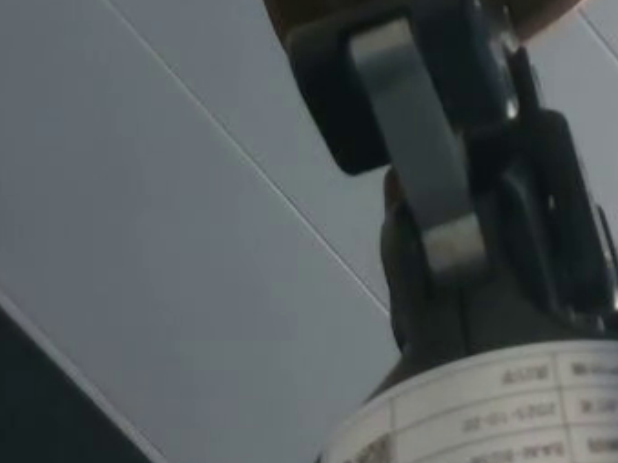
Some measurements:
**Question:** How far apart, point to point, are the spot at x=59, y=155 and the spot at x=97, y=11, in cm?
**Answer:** The distance is about 9.6 centimeters.

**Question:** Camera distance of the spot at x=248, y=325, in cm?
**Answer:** 72.1 centimeters from the camera.

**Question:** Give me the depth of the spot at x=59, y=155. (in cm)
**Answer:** Maybe 69.4 centimeters.

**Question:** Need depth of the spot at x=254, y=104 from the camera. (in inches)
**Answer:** Depth: 26.1 inches.

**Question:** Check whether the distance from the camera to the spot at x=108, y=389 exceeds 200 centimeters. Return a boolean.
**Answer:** False

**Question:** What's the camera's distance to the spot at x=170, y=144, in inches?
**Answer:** Roughly 26.8 inches.

